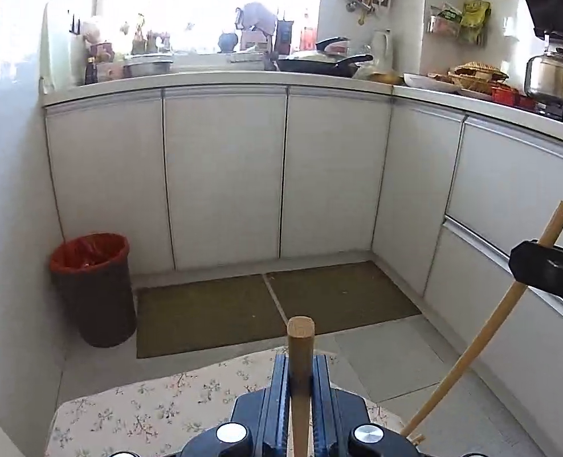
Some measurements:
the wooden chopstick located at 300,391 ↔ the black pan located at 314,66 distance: 1317mm.
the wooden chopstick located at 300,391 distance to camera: 110mm.
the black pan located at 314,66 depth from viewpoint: 1235mm.
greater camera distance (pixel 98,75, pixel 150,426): Pixel 98,75.
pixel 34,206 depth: 849mm.
